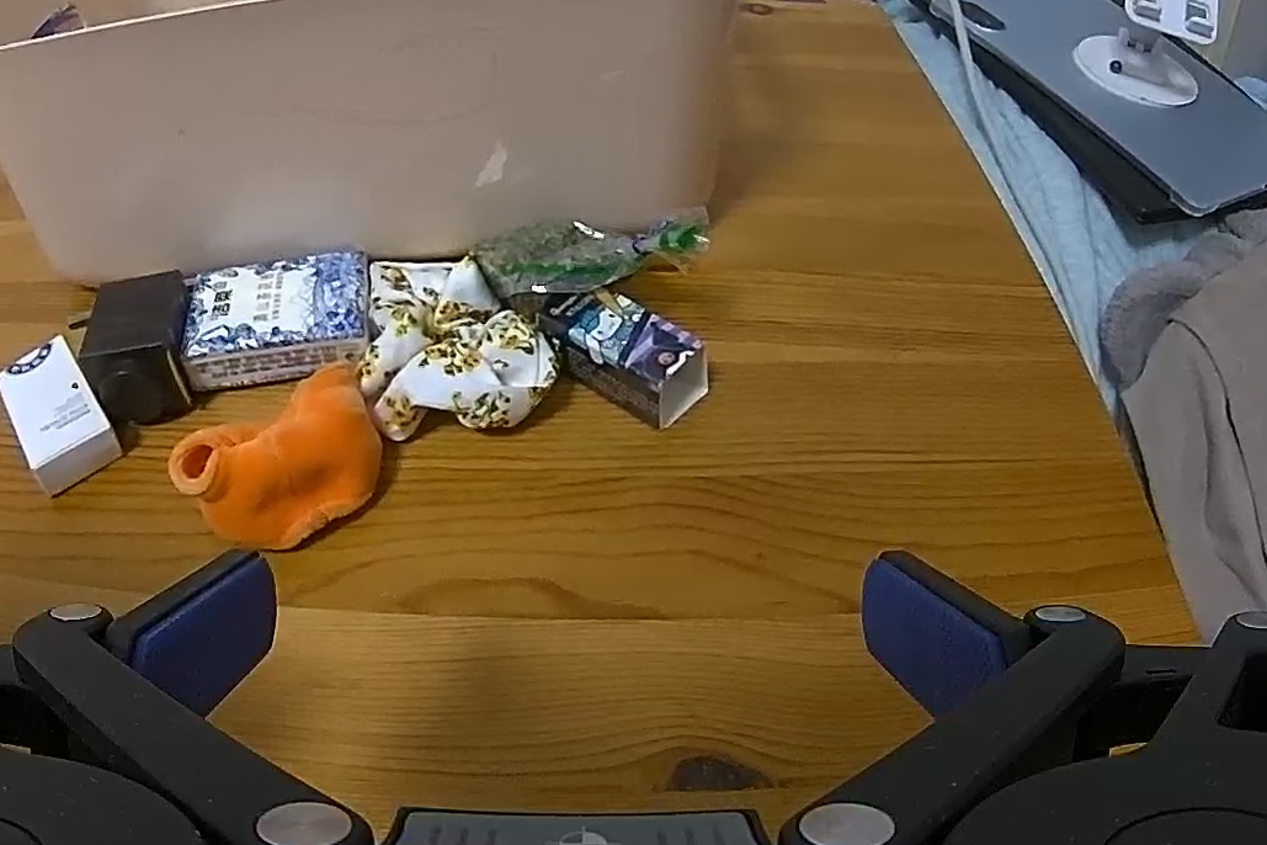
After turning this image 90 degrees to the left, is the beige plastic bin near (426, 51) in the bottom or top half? Bottom
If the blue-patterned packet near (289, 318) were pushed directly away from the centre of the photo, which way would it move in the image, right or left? Left
